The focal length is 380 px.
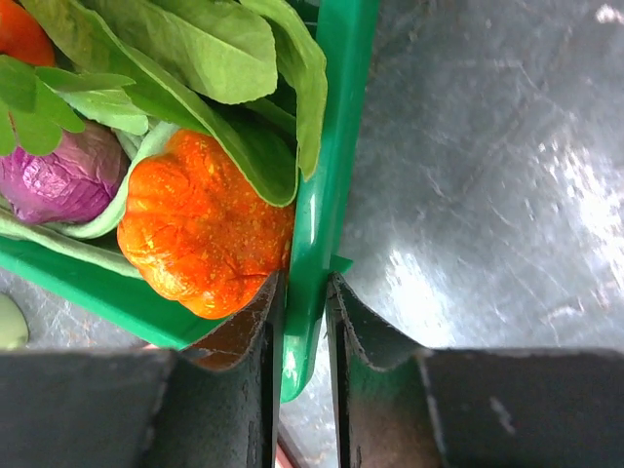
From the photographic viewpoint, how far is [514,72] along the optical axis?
0.455 ft

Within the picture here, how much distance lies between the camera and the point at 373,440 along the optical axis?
5.3cm

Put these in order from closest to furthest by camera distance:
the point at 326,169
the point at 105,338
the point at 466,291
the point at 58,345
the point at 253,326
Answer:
the point at 253,326
the point at 326,169
the point at 466,291
the point at 105,338
the point at 58,345

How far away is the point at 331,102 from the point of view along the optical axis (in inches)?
4.65

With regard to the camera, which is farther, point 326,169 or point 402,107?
point 402,107

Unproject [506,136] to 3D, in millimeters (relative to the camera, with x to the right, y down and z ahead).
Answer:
(75, -38, 146)

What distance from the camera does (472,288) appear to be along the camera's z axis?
16.8 centimetres

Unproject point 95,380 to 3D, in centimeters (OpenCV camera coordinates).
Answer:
(-1.9, 1.2, 3.3)

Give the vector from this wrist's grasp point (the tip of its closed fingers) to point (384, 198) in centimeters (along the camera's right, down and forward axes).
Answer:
(3.6, -3.4, 2.5)

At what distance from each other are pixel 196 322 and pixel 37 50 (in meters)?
0.130

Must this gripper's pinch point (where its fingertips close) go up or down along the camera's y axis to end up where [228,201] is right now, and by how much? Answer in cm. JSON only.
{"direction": "up", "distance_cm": 3.0}

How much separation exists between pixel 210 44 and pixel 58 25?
65 mm

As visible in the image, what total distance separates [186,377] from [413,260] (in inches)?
5.99

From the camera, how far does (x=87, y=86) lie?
131 millimetres

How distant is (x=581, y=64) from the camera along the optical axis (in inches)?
5.10

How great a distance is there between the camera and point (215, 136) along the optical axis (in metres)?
0.122

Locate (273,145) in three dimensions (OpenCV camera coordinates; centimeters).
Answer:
(-1.4, -3.5, 14.7)

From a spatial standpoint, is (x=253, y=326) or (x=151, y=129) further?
(x=151, y=129)

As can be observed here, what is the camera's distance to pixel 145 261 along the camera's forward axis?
0.137 m

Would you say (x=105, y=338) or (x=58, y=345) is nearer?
(x=105, y=338)

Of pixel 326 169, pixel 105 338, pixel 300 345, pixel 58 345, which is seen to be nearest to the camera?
pixel 326 169

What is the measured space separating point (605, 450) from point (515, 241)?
0.141 m

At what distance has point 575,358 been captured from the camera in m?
0.034

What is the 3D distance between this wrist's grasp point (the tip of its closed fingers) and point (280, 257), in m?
0.013

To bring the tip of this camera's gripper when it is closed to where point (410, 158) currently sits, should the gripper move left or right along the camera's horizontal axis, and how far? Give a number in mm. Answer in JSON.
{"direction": "right", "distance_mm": 45}

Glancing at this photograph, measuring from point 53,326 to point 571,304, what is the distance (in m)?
0.397

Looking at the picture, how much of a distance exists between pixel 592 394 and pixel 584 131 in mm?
136
